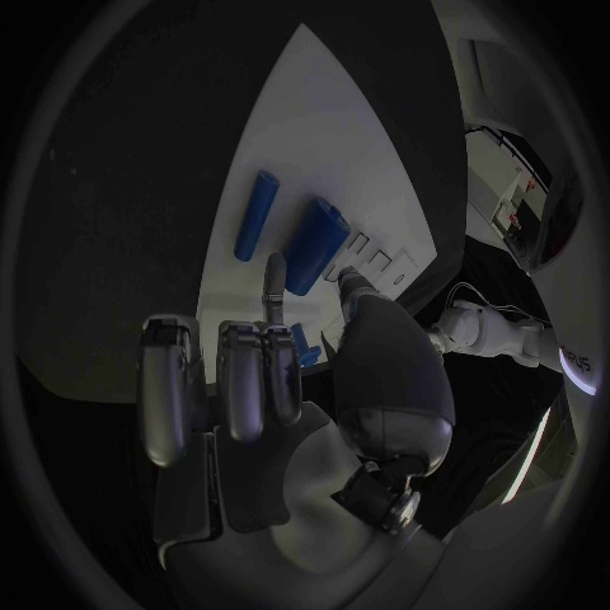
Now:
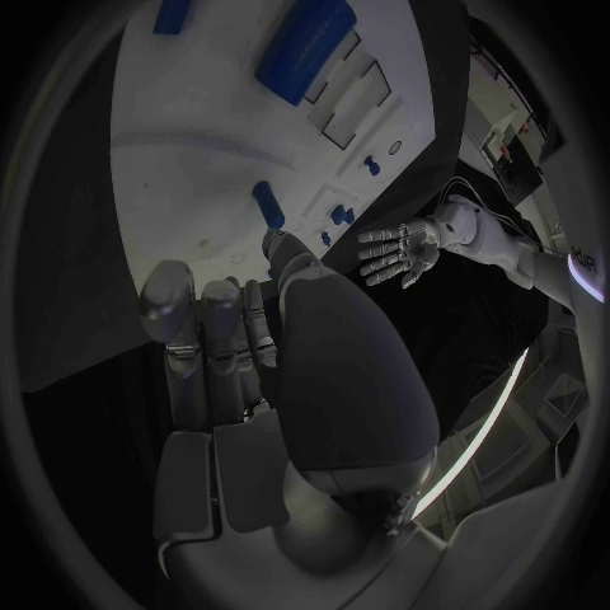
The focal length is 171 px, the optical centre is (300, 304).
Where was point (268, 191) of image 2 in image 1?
[300, 329]
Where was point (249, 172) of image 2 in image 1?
[289, 319]
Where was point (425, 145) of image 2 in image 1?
[427, 265]
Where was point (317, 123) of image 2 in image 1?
[336, 288]
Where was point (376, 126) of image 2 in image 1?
[382, 273]
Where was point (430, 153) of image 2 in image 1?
[433, 266]
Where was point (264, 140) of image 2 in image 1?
[301, 298]
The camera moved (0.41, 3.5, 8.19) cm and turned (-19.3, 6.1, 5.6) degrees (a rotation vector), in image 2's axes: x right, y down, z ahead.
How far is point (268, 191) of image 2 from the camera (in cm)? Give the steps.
In image 1: (300, 329)
Lens distortion: too large to triangulate
Estimated depth ≈ 13.7 cm
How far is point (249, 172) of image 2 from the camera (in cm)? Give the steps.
In image 1: (289, 319)
Lens distortion: too large to triangulate
Estimated depth ≈ 12.2 cm
